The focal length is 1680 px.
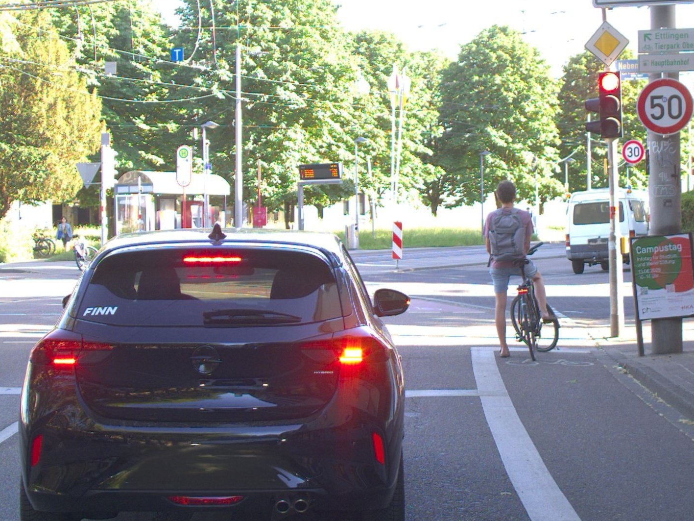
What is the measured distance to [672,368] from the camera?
15.6 meters

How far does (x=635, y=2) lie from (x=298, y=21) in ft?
189

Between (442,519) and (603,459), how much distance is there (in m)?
2.25

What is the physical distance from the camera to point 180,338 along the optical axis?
7.00 metres

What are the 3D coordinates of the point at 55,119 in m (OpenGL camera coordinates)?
(-10.86, 5.23, -62.39)

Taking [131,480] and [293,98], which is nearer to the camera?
[131,480]

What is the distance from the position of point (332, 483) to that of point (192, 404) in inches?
26.0

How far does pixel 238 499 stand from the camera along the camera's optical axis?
22.5 feet

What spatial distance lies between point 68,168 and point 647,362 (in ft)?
164

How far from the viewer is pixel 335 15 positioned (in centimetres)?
7564

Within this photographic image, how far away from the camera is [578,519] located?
8.49 meters

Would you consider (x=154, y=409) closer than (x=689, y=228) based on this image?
Yes

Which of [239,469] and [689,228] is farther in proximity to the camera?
[689,228]

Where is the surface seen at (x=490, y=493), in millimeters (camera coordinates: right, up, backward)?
(792, -1277, -9302)

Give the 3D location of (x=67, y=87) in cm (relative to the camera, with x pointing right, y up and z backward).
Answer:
(-1046, 641, -6256)

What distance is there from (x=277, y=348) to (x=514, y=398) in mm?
7254

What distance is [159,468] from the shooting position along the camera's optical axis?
22.6 feet

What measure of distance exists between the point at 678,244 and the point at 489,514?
1220 inches

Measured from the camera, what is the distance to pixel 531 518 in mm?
8568

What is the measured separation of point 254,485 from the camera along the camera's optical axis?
22.5ft

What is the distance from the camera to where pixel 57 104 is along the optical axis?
204 ft

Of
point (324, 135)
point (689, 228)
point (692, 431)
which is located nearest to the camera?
point (692, 431)

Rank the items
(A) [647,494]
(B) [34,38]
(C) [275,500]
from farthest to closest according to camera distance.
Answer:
(B) [34,38] > (A) [647,494] > (C) [275,500]
